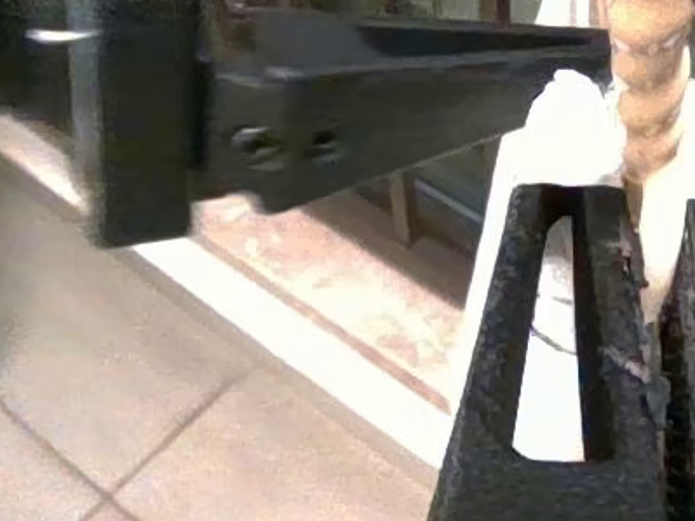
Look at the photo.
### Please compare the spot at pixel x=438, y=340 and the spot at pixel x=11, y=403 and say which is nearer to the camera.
spot at pixel x=438, y=340

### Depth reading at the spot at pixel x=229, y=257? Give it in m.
1.34

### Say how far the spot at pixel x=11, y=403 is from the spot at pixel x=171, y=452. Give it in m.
0.25

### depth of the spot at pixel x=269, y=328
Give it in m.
1.45

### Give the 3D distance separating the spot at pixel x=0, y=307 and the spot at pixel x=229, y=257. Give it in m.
0.51

